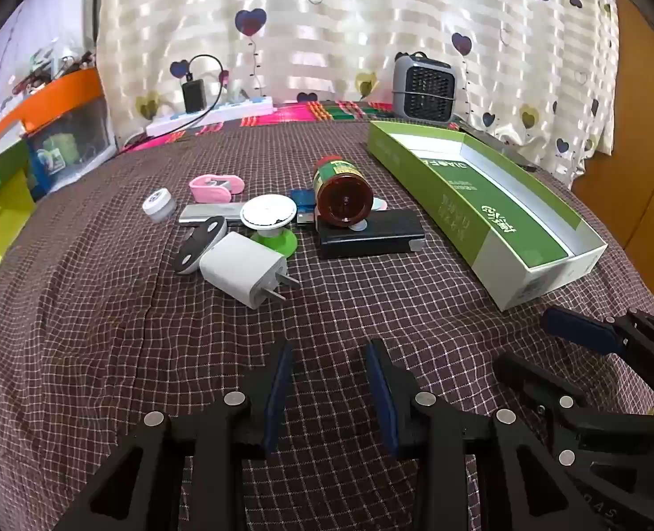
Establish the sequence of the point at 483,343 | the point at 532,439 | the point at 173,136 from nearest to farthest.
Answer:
the point at 532,439, the point at 483,343, the point at 173,136

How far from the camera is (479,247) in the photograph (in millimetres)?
152

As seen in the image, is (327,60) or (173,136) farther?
(327,60)

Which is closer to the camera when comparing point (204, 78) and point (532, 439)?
point (532, 439)

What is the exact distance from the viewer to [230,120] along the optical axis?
43.4 centimetres

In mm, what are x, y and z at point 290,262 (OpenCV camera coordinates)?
(-23, -2, 167)

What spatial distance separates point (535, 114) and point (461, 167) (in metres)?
0.58

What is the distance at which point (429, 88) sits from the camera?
0.37m

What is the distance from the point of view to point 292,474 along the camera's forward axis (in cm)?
8.4

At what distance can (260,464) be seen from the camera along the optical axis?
0.281 ft

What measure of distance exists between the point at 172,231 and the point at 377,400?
18.6 centimetres

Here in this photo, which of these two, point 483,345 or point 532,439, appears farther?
point 483,345

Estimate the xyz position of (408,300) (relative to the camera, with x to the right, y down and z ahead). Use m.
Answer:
(0.046, 0.020, 0.147)

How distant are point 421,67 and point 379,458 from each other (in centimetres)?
50.4

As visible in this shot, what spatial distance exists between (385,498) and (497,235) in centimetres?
14.4

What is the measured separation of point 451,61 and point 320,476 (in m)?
0.77

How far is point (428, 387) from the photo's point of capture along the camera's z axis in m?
0.11

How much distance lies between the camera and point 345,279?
0.16m

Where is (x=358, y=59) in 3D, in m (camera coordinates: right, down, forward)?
(0.067, -0.451, 0.470)

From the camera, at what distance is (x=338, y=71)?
48.9cm

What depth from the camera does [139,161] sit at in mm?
310

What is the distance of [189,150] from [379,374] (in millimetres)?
366

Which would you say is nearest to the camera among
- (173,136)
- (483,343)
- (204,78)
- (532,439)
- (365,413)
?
(532,439)
